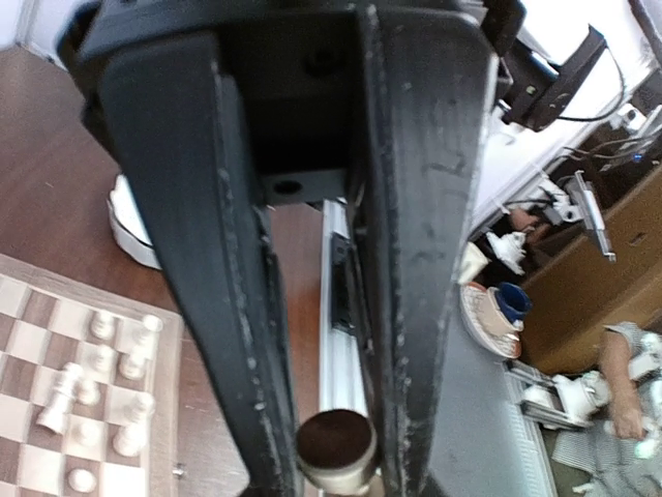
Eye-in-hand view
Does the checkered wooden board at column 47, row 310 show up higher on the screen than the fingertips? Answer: Yes.
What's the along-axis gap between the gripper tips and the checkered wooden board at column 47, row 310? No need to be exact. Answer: 11 centimeters.
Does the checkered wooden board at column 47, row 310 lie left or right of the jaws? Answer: Left.
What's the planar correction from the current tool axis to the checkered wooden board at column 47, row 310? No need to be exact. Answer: Left: 24 centimeters, down: 4 centimeters.
